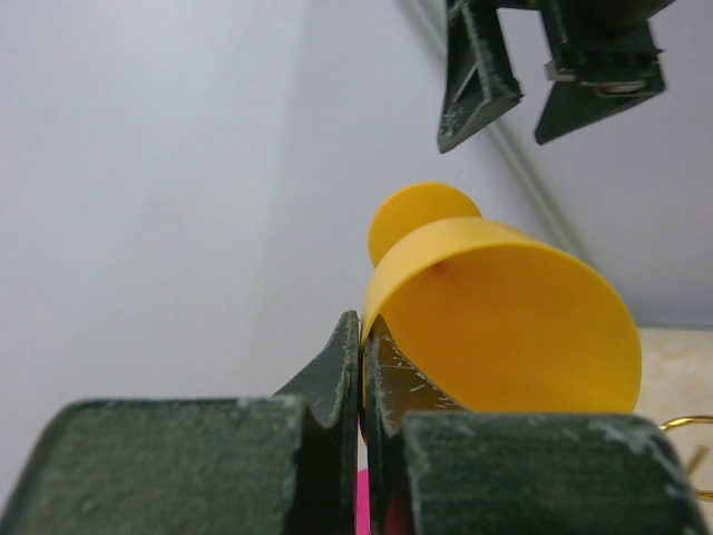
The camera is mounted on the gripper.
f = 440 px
[request] Say how far point (x=555, y=449) is from point (x=509, y=101). (Unit: centimeters)
[reply] approximately 23.0 centimeters
[request] For this photo, is point (x=422, y=217) or point (x=509, y=101) closer to the camera?
[reply] point (x=509, y=101)
[request] Relative to point (x=555, y=449), how far back does point (x=544, y=90) sit, in centimeters?
[reply] approximately 65.2 centimeters
[request] is point (x=570, y=58) more distant from the lens than point (x=39, y=279)
[reply] no
[request] How far apart, point to point, are point (x=39, y=279) and point (x=657, y=373), in centimeters?
[reply] approximately 85.1 centimeters
[request] Please report the distance between the lens and point (x=657, y=373). (Unit: centimeters)
[reply] approximately 64.3 centimeters
